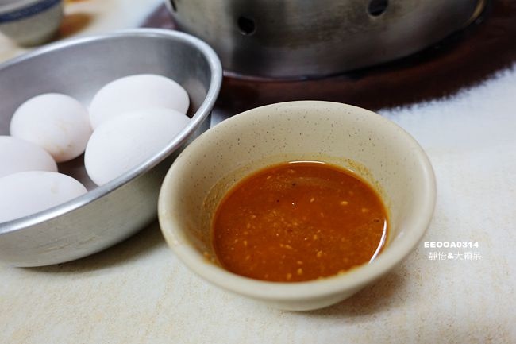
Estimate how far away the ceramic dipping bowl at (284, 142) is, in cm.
17.5
